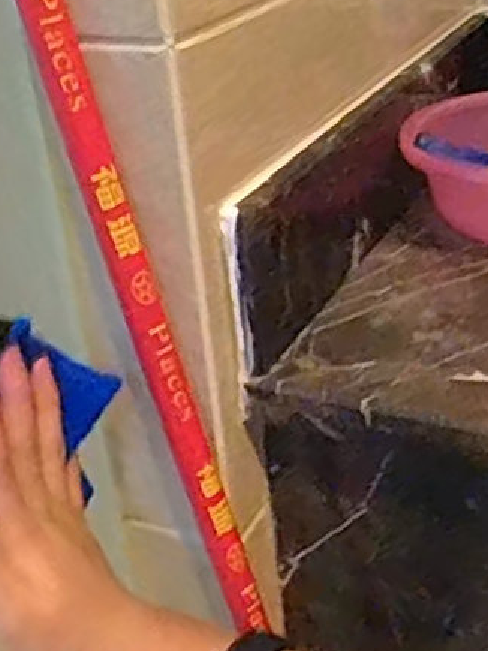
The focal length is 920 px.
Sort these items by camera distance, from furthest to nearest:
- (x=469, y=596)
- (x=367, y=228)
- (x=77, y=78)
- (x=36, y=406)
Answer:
(x=367, y=228)
(x=469, y=596)
(x=36, y=406)
(x=77, y=78)

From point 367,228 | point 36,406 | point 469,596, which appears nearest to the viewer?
point 36,406

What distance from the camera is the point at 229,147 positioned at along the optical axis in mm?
479

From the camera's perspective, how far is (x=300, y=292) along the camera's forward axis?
0.541 metres

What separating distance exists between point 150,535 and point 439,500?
0.184 metres

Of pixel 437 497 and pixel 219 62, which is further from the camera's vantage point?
pixel 437 497

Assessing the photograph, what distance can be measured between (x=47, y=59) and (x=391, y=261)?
0.984 ft

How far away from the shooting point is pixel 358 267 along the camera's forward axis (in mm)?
617

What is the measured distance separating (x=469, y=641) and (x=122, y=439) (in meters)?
0.246

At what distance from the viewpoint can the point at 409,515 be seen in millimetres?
536

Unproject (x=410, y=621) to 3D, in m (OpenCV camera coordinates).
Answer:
(0.107, 0.189, 0.588)

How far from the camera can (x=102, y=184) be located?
0.439 metres

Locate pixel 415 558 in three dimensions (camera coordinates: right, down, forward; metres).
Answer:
(0.104, 0.141, 0.556)

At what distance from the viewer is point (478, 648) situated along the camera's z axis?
56.6cm

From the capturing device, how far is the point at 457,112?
647mm

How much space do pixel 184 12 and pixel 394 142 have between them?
25.6 cm

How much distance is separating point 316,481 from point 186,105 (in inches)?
9.74

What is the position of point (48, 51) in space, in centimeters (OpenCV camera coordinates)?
(-8.7, -12.3, 41.4)

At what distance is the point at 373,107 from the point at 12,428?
0.318 meters

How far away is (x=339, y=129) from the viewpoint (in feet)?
1.868

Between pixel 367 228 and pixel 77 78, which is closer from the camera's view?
pixel 77 78

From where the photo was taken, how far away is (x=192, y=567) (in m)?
0.578
